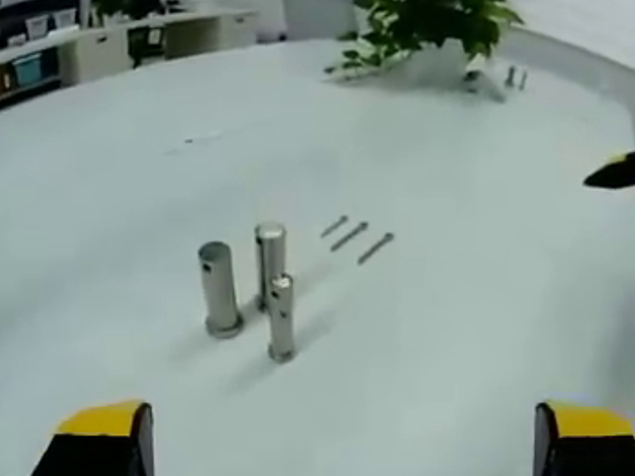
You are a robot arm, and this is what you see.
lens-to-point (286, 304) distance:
211 mm
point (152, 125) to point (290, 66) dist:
488 mm
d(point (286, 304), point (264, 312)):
62 mm
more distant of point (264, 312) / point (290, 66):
point (290, 66)
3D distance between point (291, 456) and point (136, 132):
508 mm
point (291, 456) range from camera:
184 mm
